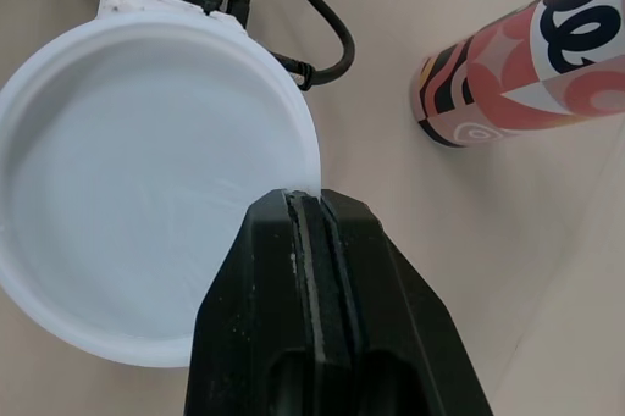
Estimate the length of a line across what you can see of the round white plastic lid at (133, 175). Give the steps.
Actual size: about 6.8 cm
Opposite edges: (28, 313), (244, 31)
Size in pixels = sqrt((244 - 28)^2 + (313 - 31)^2) = 355 px
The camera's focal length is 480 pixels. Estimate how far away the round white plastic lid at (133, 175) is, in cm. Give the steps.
Depth = focal length * actual size / size in pixels = 480 * 6.8 / 355 = 9.2 cm
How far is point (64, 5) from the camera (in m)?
0.24
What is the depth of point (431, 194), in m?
0.29
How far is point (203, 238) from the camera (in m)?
0.10
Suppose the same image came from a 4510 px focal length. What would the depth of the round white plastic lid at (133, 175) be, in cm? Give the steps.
Depth = focal length * actual size / size in pixels = 4510 * 6.8 / 355 = 86.4 cm
